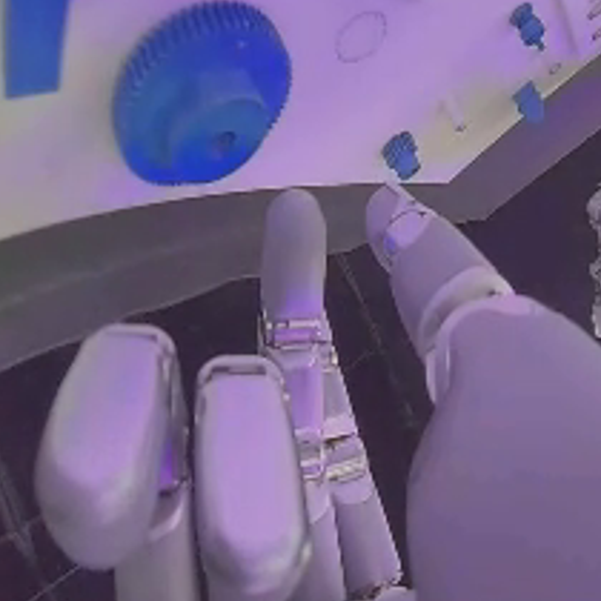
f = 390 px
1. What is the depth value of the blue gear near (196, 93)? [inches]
It's about 4.3 in away.
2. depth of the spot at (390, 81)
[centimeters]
Around 18.5 cm.
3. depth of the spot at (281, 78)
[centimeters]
About 12.6 cm from the camera.
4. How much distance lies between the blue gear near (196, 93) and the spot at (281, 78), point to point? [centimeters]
About 3.1 cm, straight-line.
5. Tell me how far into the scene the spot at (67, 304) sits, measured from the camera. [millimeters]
Approximately 198 mm.
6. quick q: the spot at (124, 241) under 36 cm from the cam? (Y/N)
Y
